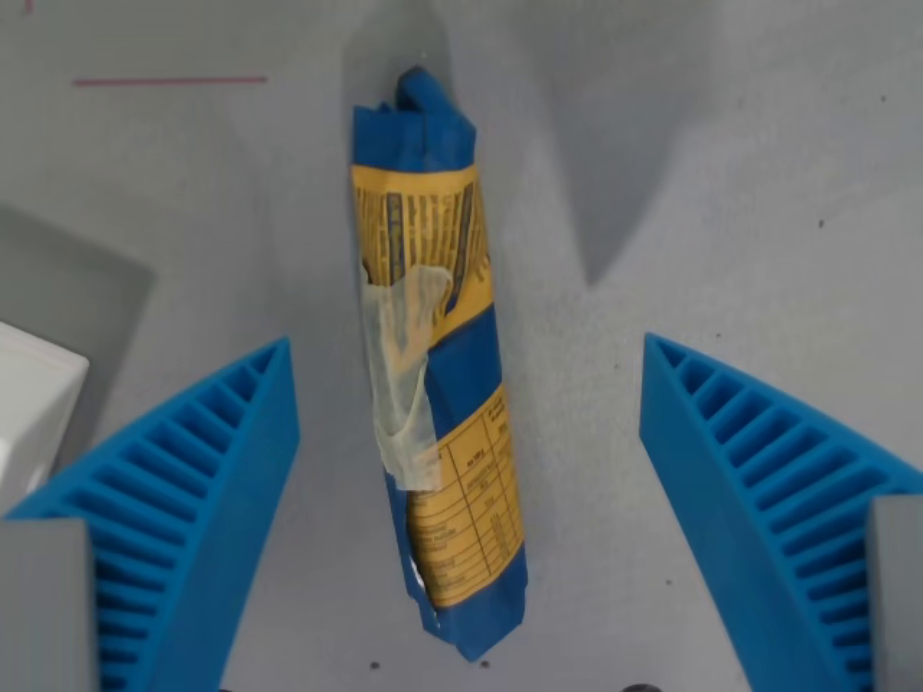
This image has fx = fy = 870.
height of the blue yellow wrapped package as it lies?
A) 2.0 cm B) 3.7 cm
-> B
